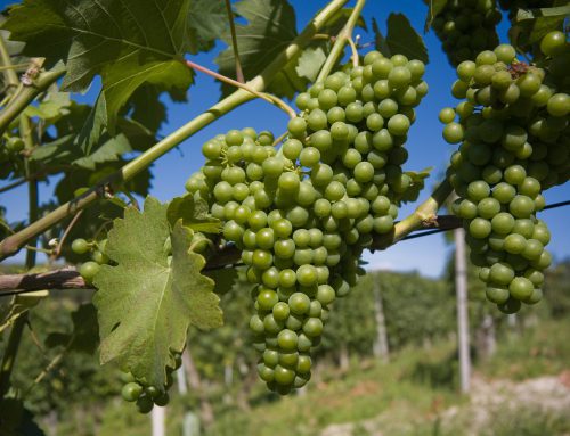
| distance between the green leaf at (151, 293) and the bunch of green grapes at (312, 202) | 10.8 cm |
| the grape stem at (245, 88) distance from viewpoint | 48.3 cm |
| the bunch of green grapes at (312, 202) depth estimate | 42.0 cm |
| the grape stem at (245, 88) to point (390, 110) straight line | 11.0 cm |
| point (291, 303) / point (110, 59) distance | 19.5 cm |
| estimated depth of the green leaf at (151, 293) | 43.0 cm |
